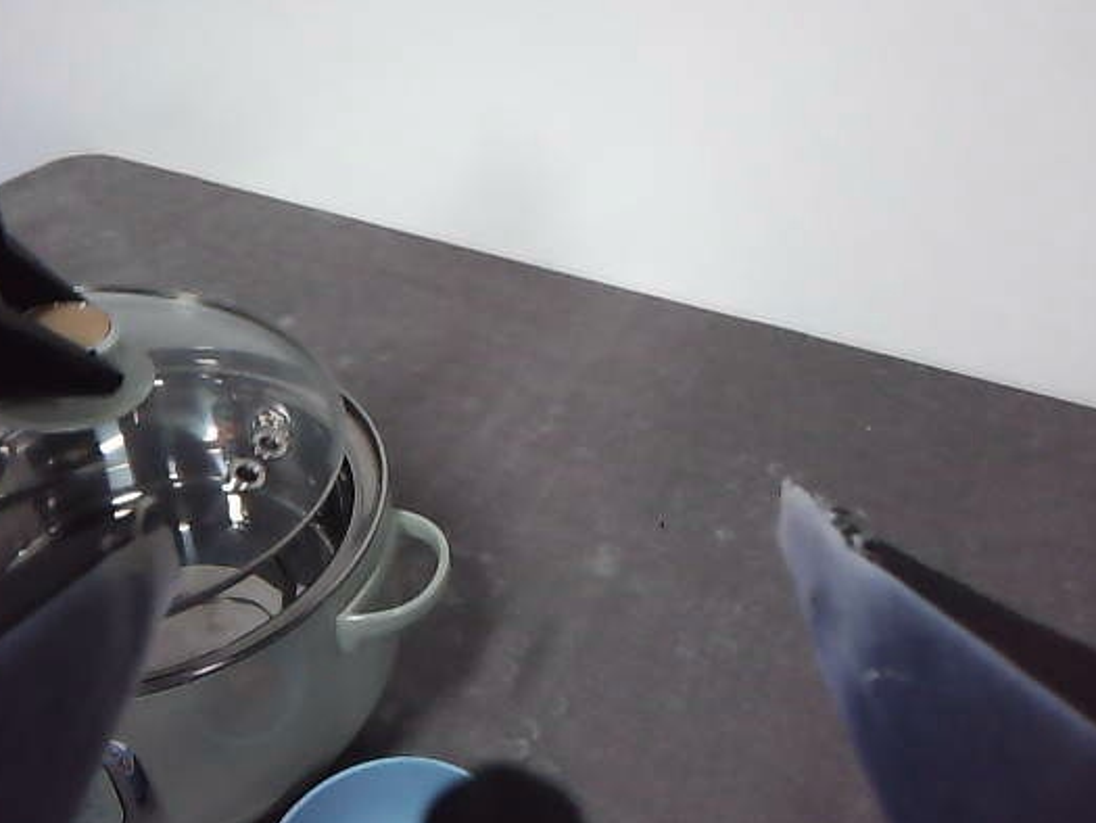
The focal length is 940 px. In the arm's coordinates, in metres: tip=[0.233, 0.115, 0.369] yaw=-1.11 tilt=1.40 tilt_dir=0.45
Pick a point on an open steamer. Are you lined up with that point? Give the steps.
Open steamer: pixel (284, 684)
Where the gripper would land if lowered vertically: below the picture
Offset right in the picture ≈ -0.063 m
Offset up in the picture ≈ 0.164 m
Picture right, in the arm's axes = (cos(yaw), sin(yaw)) = (cos(-1.11), sin(-1.11)) = (0.445, -0.896)
Picture up, in the arm's axes = (-sin(yaw), cos(yaw)) = (0.896, 0.445)
Move = offset right * picture right + offset up * picture up = -0.063 * (0.445, -0.896) + 0.164 * (0.896, 0.445) = (0.119, 0.129) m
New position = tip + move = (0.233, 0.115) + (0.119, 0.129) = (0.352, 0.244) m
Length of the move = sqrt(0.119^2 + 0.129^2) = 0.176 m
Lined up (within 0.02 m)? 0.176 >= 0.02, so no
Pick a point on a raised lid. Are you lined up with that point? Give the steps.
Raised lid: pixel (201, 433)
Where the gripper would land if lowered vertically: below the picture
Offset right in the picture ≈ -0.139 m
Offset up in the picture ≈ 0.326 m
Picture right, in the arm's axes = (cos(yaw), sin(yaw)) = (cos(-1.11), sin(-1.11)) = (0.445, -0.896)
Picture up, in the arm's axes = (-sin(yaw), cos(yaw)) = (0.896, 0.445)
Move = offset right * picture right + offset up * picture up = -0.139 * (0.445, -0.896) + 0.326 * (0.896, 0.445) = (0.230, 0.270) m
New position = tip + move = (0.233, 0.115) + (0.230, 0.270) = (0.463, 0.385) m
Length of the move = sqrt(0.230^2 + 0.270^2) = 0.355 m
Lined up (within 0.02 m)? 0.355 >= 0.02, so no
